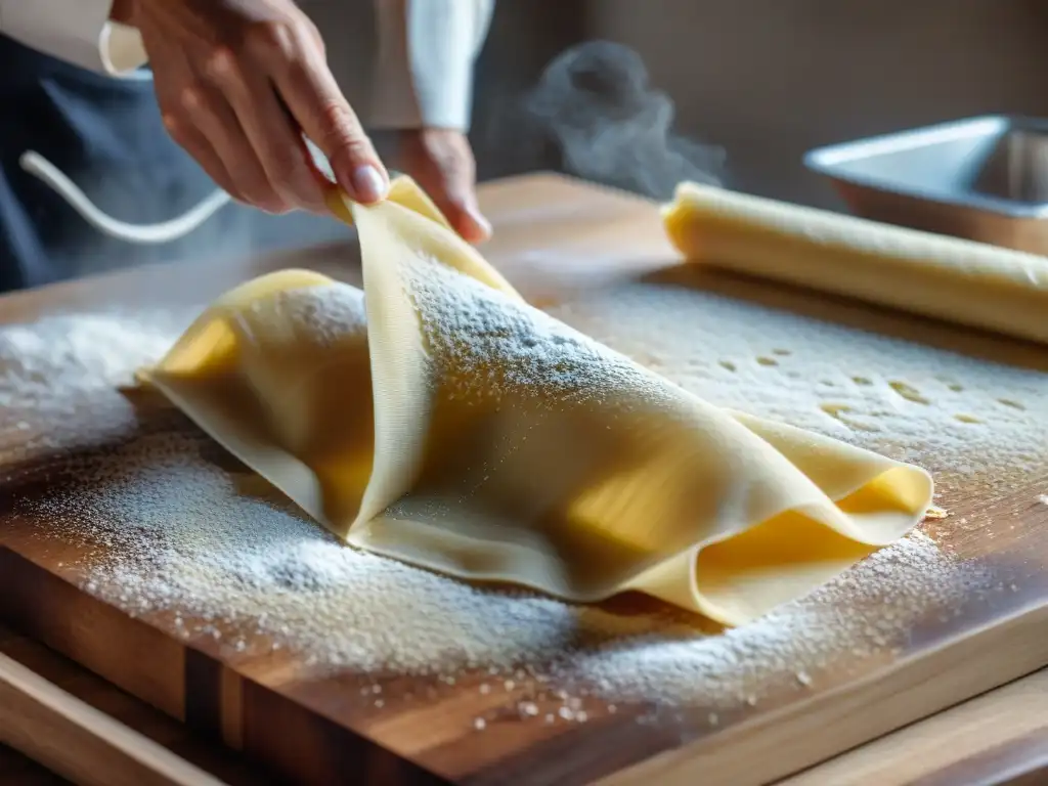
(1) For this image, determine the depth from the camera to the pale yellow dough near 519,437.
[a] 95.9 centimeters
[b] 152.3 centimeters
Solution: [a]
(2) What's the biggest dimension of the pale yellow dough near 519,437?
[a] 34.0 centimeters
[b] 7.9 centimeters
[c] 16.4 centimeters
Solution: [a]
